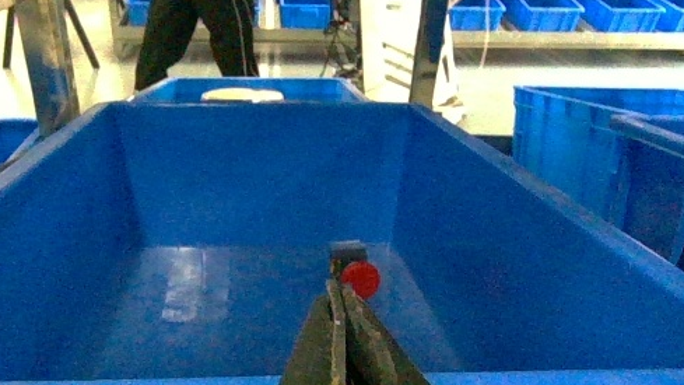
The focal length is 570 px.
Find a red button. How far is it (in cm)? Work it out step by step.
Location: (360, 275)
Opposite edges: (348, 266), (376, 289)
Apparent size = sqrt((376 - 348)^2 + (289 - 266)^2) = 36 px
Physical size: about 3.5 cm
Distance from the camera = focal length * physical size / apparent size = 570 * 3.5 / 36 = 55.4 cm
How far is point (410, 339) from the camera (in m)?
0.49
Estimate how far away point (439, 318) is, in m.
0.51
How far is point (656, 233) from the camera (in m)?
0.56
